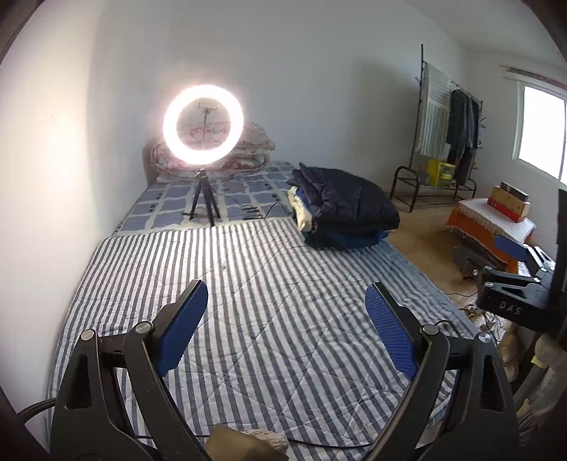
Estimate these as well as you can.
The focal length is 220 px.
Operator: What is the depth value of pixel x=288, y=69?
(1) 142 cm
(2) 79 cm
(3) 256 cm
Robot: 1
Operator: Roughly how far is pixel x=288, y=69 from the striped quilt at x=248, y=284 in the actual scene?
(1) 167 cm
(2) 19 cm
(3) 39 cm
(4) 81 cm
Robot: 1
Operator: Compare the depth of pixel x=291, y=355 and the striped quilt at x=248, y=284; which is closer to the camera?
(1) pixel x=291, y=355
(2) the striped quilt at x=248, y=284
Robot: 1
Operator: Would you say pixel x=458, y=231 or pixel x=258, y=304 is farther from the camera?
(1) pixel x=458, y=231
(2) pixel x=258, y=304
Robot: 1
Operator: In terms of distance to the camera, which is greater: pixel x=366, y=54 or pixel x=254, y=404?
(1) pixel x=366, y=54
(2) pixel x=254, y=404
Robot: 1
